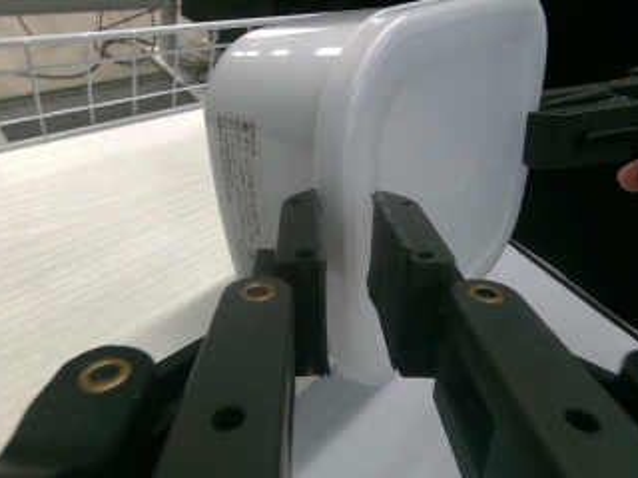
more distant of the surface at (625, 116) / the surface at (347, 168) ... The surface at (625, 116)
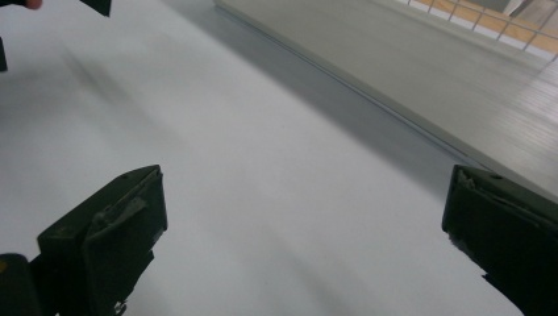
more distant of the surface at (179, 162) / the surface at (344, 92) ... The surface at (344, 92)
